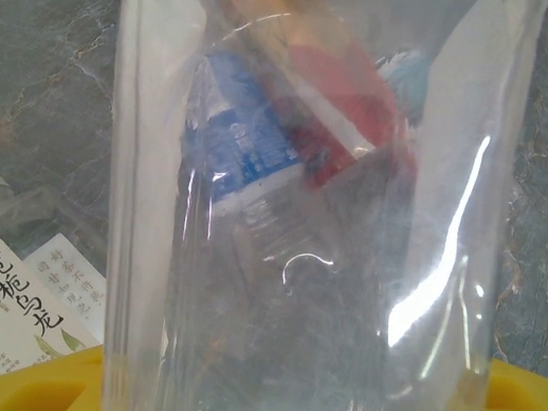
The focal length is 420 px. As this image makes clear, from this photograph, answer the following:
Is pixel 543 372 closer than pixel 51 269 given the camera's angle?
No

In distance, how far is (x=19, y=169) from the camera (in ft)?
0.719

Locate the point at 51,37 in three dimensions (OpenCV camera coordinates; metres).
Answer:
(-0.139, -0.105, 0.251)

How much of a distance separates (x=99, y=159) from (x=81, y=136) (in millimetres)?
17

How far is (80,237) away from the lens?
0.719 feet

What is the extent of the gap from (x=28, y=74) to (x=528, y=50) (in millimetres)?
451

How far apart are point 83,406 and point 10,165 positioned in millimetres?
201

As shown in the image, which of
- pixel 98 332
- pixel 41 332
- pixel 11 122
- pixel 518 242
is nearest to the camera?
pixel 41 332

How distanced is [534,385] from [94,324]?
0.192m

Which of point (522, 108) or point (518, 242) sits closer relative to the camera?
point (518, 242)

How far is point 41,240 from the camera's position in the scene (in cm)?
21.1

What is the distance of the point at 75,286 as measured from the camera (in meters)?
0.209

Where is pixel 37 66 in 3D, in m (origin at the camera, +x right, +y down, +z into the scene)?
(-0.142, -0.084, 0.242)

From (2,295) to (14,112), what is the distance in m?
0.121

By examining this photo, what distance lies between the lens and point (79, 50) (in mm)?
255

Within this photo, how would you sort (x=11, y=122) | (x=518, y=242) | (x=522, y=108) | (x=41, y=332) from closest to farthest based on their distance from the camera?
(x=41, y=332)
(x=11, y=122)
(x=518, y=242)
(x=522, y=108)

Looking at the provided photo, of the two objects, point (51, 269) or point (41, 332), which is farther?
point (51, 269)

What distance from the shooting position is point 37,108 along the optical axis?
0.766ft

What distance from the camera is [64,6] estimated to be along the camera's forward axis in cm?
26.1

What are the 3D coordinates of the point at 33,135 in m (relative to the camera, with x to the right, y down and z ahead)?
(-0.136, -0.039, 0.227)

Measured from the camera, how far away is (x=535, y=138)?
1.271ft

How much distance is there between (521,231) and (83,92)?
33.9 cm

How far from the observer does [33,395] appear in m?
0.066
